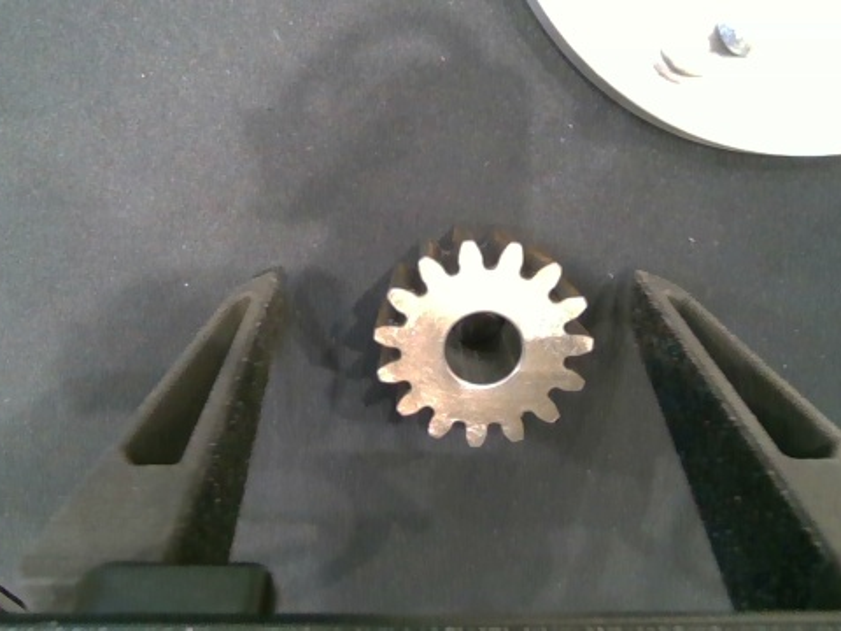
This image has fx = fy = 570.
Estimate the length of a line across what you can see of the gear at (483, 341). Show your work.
Real size ~ 3.5 cm
Edges: (381, 318), (564, 360)
Size in pixels = sqrt((564 - 381)**2 + (360 - 318)**2) = 188 px
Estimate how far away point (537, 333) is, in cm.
10.3
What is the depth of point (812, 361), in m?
0.132
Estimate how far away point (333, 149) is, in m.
0.121
